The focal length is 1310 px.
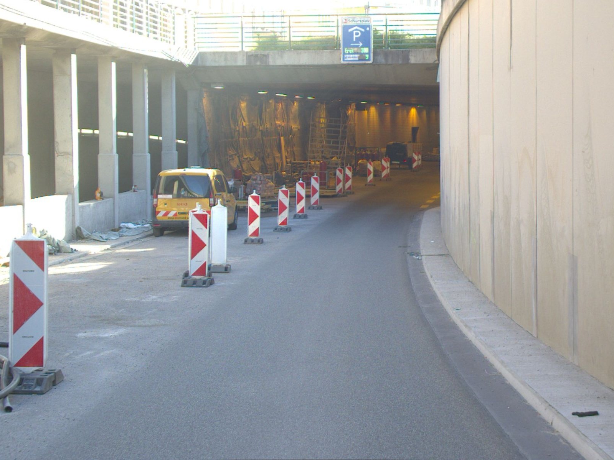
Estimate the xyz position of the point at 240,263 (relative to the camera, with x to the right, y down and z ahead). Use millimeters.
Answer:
(-1224, 615, 24195)

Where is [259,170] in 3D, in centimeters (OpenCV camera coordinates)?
(-202, -249, 5552)

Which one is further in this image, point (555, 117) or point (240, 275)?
point (240, 275)

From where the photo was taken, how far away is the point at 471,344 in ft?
45.5

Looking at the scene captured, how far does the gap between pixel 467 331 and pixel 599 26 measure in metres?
5.55

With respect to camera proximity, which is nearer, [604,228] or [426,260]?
[604,228]

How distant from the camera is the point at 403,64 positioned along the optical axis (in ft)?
149

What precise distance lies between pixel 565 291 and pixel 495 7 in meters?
7.04

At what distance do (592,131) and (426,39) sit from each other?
124 feet

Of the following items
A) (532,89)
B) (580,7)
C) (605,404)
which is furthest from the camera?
(532,89)

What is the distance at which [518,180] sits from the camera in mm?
15638

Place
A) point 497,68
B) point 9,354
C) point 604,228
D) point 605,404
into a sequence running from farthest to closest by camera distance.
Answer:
point 497,68
point 9,354
point 604,228
point 605,404

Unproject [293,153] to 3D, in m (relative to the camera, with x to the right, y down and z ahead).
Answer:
(-0.65, -3.78, 65.15)

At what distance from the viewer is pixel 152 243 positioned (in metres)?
30.6

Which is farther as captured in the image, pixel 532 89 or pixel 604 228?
pixel 532 89

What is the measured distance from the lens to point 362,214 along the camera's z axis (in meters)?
43.8

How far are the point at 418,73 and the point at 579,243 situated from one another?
115ft

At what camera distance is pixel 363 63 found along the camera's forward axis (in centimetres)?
4523

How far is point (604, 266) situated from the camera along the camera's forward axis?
1034cm

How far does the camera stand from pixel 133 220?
3643 centimetres

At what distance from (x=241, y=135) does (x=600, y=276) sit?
1719 inches

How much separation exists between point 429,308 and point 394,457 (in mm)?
10118

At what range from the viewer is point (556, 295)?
12716 millimetres
